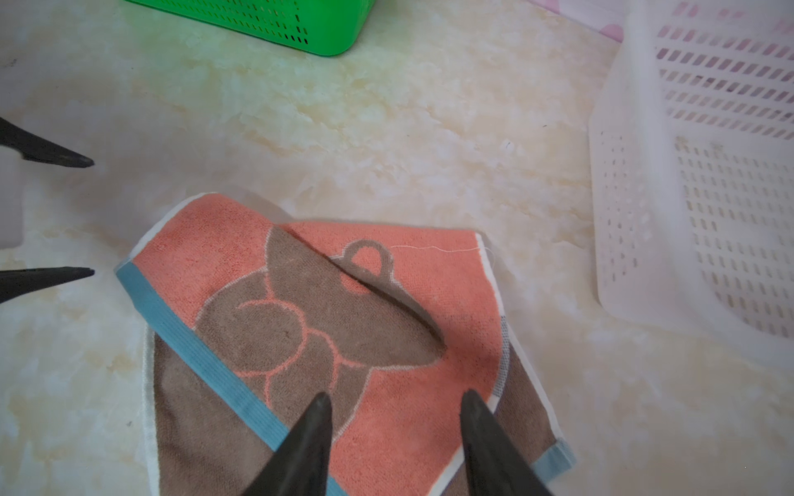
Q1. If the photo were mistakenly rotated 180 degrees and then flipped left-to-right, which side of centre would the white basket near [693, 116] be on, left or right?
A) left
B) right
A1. B

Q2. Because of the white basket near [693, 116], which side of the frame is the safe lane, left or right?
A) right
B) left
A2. B

